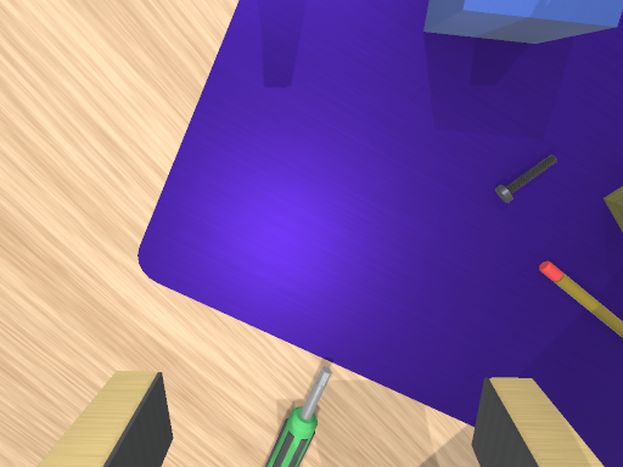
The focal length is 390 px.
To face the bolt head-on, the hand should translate 100 mm right and 19 mm up.
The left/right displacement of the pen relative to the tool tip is 144 mm right.
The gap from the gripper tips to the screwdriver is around 181 mm.
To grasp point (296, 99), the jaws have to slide left.
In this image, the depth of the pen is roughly 213 mm.
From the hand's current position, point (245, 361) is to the left.
